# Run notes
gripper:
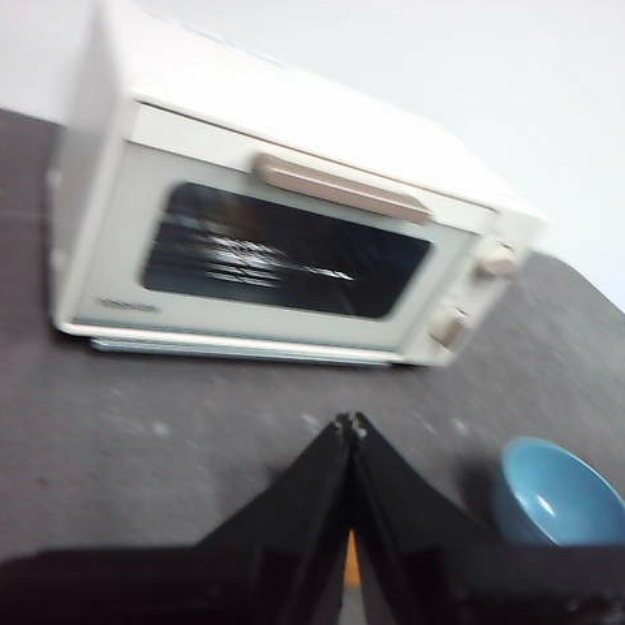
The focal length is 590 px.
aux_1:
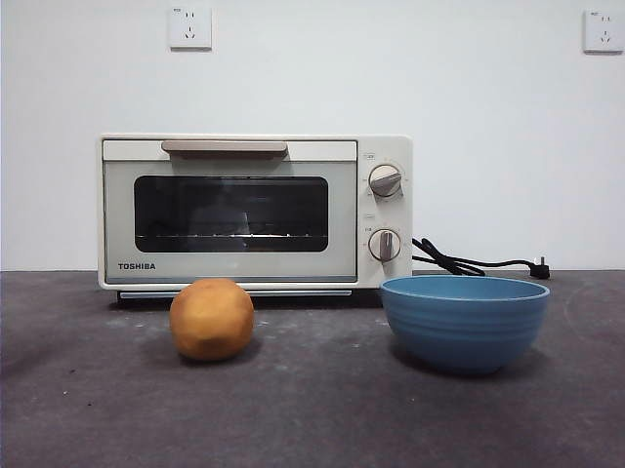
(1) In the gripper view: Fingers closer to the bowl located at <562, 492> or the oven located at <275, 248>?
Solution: The oven is the nearer one.
